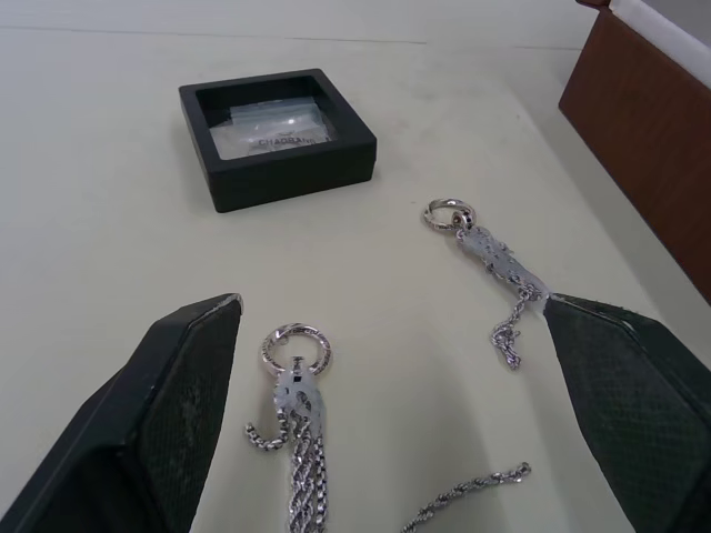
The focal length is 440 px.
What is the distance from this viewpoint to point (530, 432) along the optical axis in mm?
119

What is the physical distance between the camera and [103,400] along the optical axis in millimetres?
60

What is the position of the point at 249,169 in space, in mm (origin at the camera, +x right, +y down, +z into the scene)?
(-39, -36, 163)

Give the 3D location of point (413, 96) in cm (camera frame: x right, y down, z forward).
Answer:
(3.3, -9.4, 24.4)

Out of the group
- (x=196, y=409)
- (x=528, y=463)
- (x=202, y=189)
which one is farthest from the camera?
(x=202, y=189)

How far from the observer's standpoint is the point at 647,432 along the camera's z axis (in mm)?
67

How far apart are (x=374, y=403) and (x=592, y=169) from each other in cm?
16.0

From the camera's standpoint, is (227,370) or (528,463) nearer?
(227,370)

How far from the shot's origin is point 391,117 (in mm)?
228

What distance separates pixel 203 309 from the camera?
0.09m

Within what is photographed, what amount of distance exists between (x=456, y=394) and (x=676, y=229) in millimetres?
117

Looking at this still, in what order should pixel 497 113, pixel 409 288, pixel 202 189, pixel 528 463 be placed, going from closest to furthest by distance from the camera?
pixel 528 463
pixel 409 288
pixel 202 189
pixel 497 113

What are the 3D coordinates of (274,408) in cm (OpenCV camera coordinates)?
(-2.2, 3.9, 12.0)

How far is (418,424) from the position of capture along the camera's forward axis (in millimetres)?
119

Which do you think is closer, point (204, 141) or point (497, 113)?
point (204, 141)

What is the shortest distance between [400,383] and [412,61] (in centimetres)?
21.8

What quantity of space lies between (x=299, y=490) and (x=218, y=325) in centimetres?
4.9

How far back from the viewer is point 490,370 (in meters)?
0.13

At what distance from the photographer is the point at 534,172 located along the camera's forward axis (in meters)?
0.20

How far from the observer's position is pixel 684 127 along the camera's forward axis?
0.17m

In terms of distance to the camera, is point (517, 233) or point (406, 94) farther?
point (406, 94)

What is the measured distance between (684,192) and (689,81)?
0.04 m
